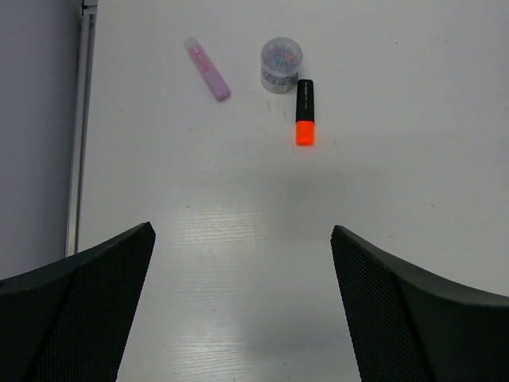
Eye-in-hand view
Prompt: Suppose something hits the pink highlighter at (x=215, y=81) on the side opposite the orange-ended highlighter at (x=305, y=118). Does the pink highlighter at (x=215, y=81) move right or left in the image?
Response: right

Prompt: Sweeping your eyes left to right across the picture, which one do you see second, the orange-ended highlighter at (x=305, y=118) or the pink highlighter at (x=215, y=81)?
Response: the orange-ended highlighter

